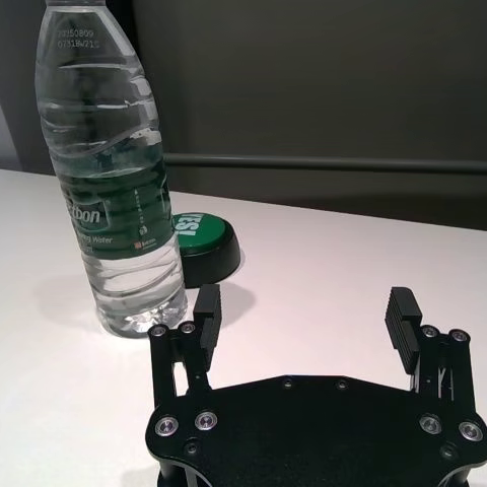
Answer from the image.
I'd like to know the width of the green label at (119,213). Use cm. The green label at (119,213): about 5.6 cm.
